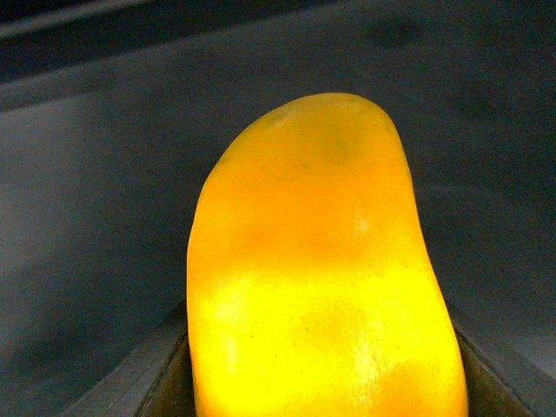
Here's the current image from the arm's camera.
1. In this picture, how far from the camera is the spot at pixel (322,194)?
7.1 cm
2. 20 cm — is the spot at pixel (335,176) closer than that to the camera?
yes
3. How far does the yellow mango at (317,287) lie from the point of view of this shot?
6.7 cm
